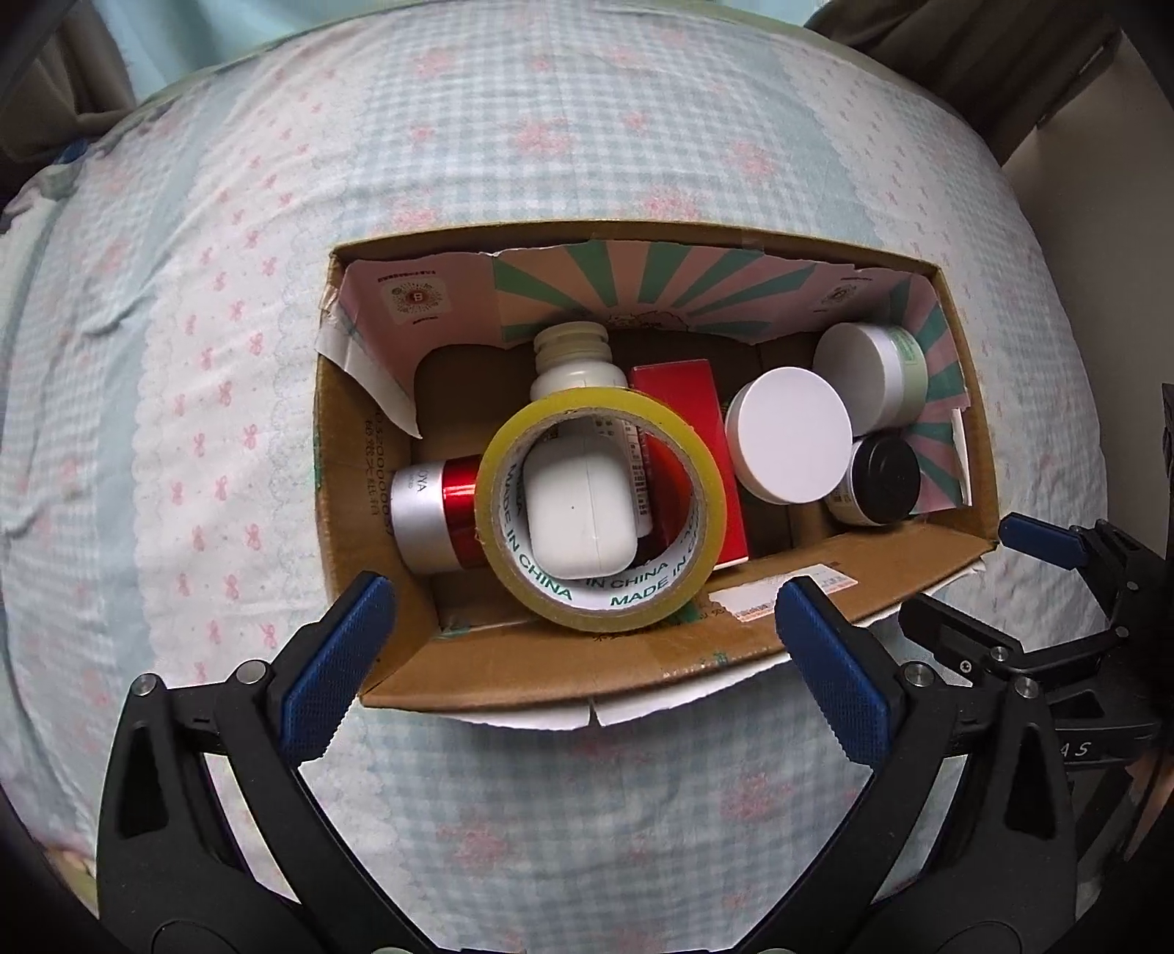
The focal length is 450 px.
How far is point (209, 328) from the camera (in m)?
0.22
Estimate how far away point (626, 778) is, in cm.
21.4
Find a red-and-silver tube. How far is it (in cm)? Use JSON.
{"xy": [441, 514], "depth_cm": 18.1}
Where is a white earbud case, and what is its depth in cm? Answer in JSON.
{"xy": [580, 511], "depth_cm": 17.7}
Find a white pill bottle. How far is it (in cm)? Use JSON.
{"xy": [577, 368], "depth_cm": 20.6}
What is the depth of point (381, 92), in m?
0.27
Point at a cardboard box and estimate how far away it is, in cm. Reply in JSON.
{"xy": [588, 672], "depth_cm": 14.5}
